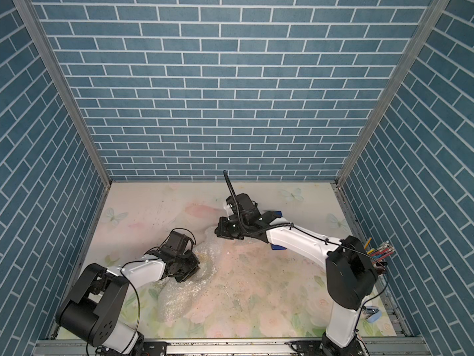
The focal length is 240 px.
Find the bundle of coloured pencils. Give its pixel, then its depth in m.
(386, 249), 0.798 m
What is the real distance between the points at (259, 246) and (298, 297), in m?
0.236
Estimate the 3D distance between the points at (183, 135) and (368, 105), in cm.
75.9
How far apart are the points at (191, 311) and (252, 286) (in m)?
0.237
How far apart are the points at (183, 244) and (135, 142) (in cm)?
58.1
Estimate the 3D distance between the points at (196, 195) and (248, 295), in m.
0.526
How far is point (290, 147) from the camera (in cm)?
112.0
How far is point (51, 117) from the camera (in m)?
0.852
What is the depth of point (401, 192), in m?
0.867
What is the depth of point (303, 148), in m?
1.126
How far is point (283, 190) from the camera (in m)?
1.219
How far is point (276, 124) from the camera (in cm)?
102.5
